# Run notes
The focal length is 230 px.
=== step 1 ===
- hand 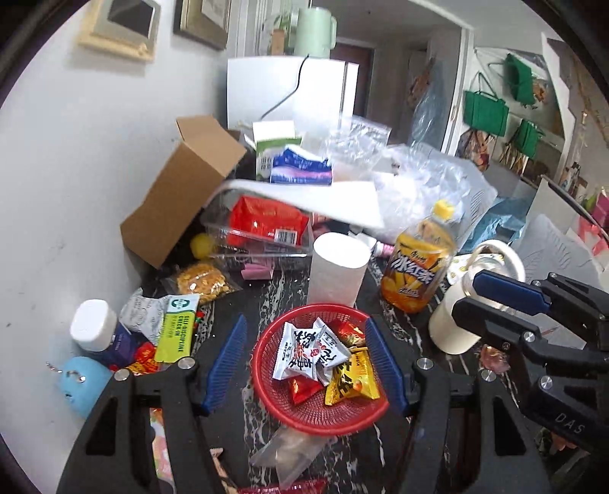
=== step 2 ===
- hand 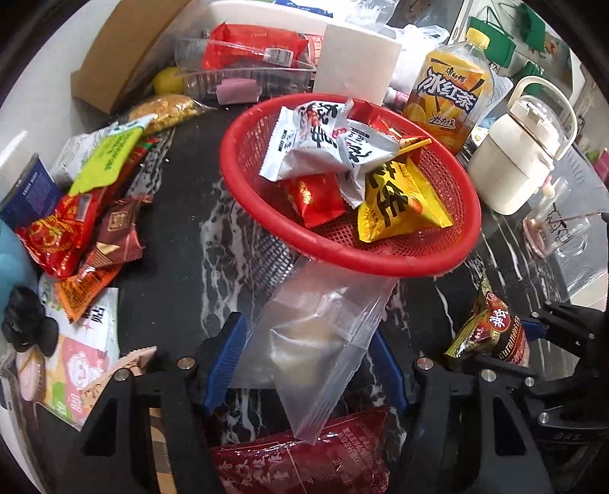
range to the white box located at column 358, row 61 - 147 mm
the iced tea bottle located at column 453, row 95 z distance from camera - 183 mm
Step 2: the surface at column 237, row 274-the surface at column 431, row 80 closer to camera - The surface at column 237, row 274
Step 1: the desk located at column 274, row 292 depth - 404 mm
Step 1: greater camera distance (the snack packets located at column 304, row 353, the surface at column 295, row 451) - The snack packets located at column 304, row 353
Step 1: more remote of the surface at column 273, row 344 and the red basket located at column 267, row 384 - The surface at column 273, row 344
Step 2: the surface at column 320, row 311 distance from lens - 96 mm
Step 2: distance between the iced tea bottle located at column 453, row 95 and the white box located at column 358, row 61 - 136 mm
